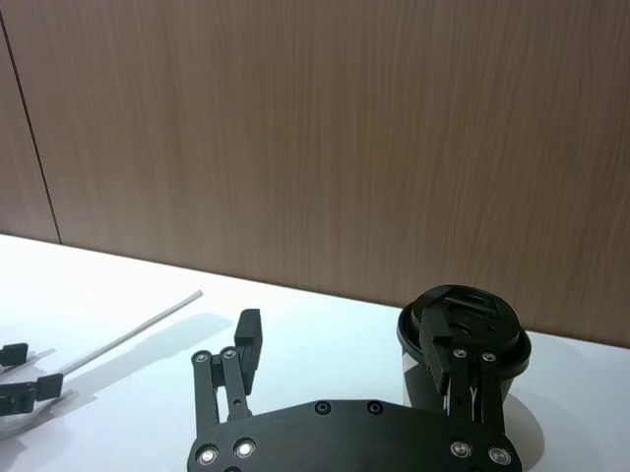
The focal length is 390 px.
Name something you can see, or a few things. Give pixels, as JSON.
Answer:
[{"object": "cup", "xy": [497, 333]}]

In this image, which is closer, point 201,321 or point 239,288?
point 201,321

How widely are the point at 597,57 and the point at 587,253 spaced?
182 millimetres

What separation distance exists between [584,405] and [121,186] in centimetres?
59.4

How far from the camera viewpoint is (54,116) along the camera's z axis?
53.7 centimetres

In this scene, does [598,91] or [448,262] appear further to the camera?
[448,262]

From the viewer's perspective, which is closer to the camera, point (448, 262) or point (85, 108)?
point (448, 262)

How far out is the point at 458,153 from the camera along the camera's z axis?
1.272 ft

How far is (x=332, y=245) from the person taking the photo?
47.3 cm

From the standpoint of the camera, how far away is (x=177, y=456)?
286 millimetres

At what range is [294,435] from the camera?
0.105 metres

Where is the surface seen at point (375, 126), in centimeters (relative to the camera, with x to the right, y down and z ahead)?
(6.1, -11.5, 40.4)

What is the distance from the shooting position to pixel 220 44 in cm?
42.4

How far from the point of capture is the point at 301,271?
50.2 cm

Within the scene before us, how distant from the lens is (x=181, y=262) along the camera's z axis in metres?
0.561

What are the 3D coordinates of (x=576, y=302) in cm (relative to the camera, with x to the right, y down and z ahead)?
(27.5, 7.0, 40.6)

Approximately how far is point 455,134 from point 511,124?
0.166ft

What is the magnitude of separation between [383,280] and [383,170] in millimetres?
135
